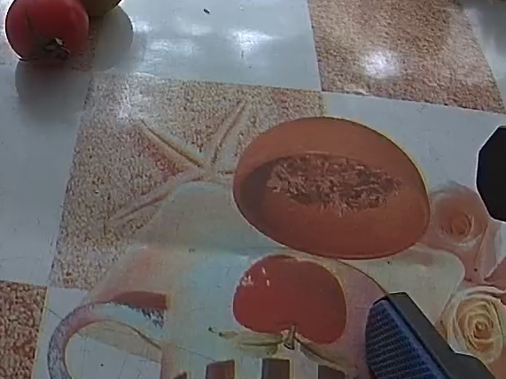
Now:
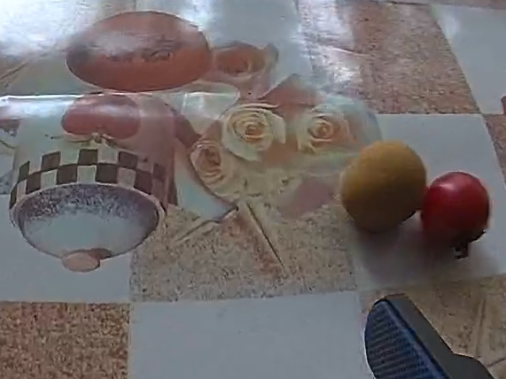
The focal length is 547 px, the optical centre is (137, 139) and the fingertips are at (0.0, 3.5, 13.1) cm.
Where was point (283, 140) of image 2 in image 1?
out of view
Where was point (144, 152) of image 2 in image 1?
[352, 367]
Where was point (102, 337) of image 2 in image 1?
out of view
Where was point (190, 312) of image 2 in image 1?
out of view
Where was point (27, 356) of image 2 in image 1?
out of view
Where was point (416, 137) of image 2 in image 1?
out of view
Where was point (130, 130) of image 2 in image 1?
[334, 330]
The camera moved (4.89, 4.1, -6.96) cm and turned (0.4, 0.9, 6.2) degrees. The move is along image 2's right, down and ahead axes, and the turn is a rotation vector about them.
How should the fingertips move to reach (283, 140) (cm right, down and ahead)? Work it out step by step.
Same point in image 1: out of view, so can't triangulate
Depth ~ 17.6 cm
Right of the camera = (x - centre x) * depth / focal length = (283 - 137) * 17.6 / 547 = 4.7 cm
Down from the camera = (y - centre y) * depth / focal length = (140 - 139) * 17.6 / 547 = 0.0 cm
Offset = (right, down, depth) - fingertips = (4.7, 0.0, 17.6) - (0.0, 3.5, 13.1) = (4.7, -3.5, 4.5) cm
Would the fingertips close on that exact spot? no
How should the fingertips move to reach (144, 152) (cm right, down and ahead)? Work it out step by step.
Same point in image 1: (352, 367)
Lens distortion: too large to triangulate
Depth ~ 17.6 cm
Right of the camera = (x - centre x) * depth / focal length = (144 - 137) * 17.6 / 547 = 0.2 cm
Down from the camera = (y - centre y) * depth / focal length = (152 - 139) * 17.6 / 547 = 0.4 cm
Offset = (right, down, depth) - fingertips = (0.2, 0.4, 17.6) - (0.0, 3.5, 13.1) = (0.2, -3.1, 4.5) cm
Would the fingertips close on that exact spot? no
